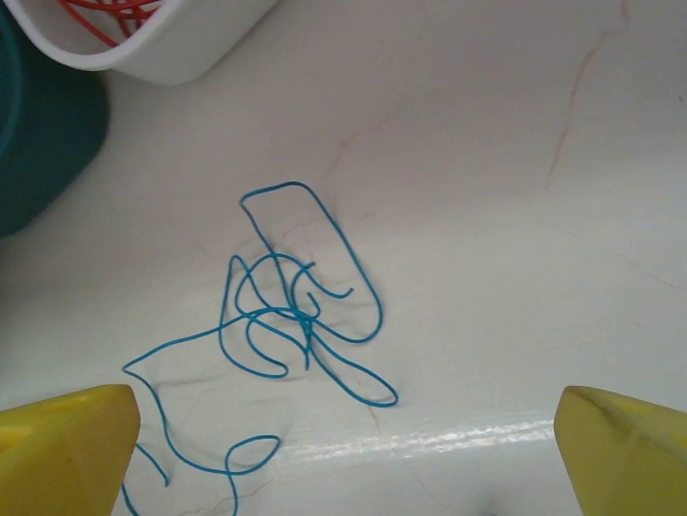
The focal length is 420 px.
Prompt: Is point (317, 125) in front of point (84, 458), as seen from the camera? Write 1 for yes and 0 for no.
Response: 0

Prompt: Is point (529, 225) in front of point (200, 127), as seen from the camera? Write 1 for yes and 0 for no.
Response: 1

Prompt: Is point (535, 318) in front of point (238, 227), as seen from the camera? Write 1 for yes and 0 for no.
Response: 1

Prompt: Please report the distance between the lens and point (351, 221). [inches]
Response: 9 inches

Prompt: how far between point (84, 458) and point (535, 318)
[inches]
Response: 7 inches

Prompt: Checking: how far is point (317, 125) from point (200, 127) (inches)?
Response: 3 inches

